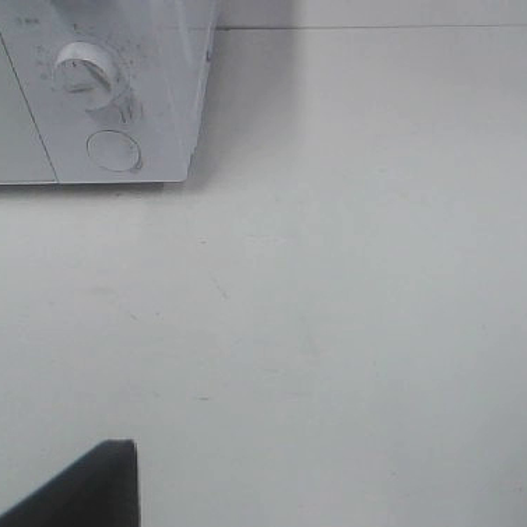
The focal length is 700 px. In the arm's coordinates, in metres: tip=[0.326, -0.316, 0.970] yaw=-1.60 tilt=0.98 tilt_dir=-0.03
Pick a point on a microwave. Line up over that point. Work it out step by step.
Microwave: at (21, 91)
Going straight down, the gripper lands: below the picture
Offset right in the picture: about -0.199 m
Offset up in the picture: about 0.331 m
Picture right, in the arm's axes = (cos(yaw), sin(yaw)) = (cos(-1.60), sin(-1.60)) = (-0.029, -1.000)
Picture up, in the arm's axes = (-sin(yaw), cos(yaw)) = (1.000, -0.029)
Move = offset right * picture right + offset up * picture up = -0.199 * (-0.029, -1.000) + 0.331 * (1.000, -0.029) = (0.337, 0.189) m
Target = tip + move = (0.326, -0.316) + (0.337, 0.189) = (0.663, -0.127) m
Length of the move = sqrt(0.337^2 + 0.189^2) = 0.386 m
Lined up already (within 0.02 m)? 0.386 >= 0.02, so no
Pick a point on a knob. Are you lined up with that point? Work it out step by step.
Knob: at (88, 76)
Going straight down, the gripper lands: below the picture
Offset right in the picture: about -0.147 m
Offset up in the picture: about 0.317 m
Picture right, in the arm's axes = (cos(yaw), sin(yaw)) = (cos(-1.60), sin(-1.60)) = (-0.029, -1.000)
Picture up, in the arm's axes = (-sin(yaw), cos(yaw)) = (1.000, -0.029)
Move = offset right * picture right + offset up * picture up = -0.147 * (-0.029, -1.000) + 0.317 * (1.000, -0.029) = (0.321, 0.138) m
Target = tip + move = (0.326, -0.316) + (0.321, 0.138) = (0.647, -0.178) m
Length of the move = sqrt(0.321^2 + 0.138^2) = 0.349 m
Lined up (within 0.02 m)? 0.349 >= 0.02, so no
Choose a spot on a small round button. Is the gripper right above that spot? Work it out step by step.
Small round button: at (113, 150)
Going straight down, the gripper lands: below the picture
Offset right in the picture: about -0.152 m
Offset up in the picture: about 0.329 m
Picture right, in the arm's axes = (cos(yaw), sin(yaw)) = (cos(-1.60), sin(-1.60)) = (-0.029, -1.000)
Picture up, in the arm's axes = (-sin(yaw), cos(yaw)) = (1.000, -0.029)
Move = offset right * picture right + offset up * picture up = -0.152 * (-0.029, -1.000) + 0.329 * (1.000, -0.029) = (0.333, 0.142) m
Target = tip + move = (0.326, -0.316) + (0.333, 0.142) = (0.659, -0.174) m
Length of the move = sqrt(0.333^2 + 0.142^2) = 0.362 m
Lined up (within 0.02 m)? 0.362 >= 0.02, so no
